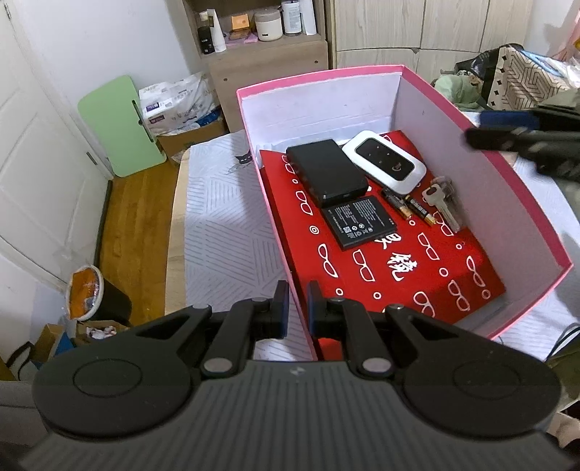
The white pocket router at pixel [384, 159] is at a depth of 29.9cm.
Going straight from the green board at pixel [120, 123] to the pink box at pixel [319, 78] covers 135.4cm.
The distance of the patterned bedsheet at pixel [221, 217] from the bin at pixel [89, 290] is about 85.7cm.
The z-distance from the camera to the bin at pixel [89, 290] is 76.2cm.
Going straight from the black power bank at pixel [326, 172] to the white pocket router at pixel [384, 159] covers 7.5cm.
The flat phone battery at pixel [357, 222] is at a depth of 25.6cm.
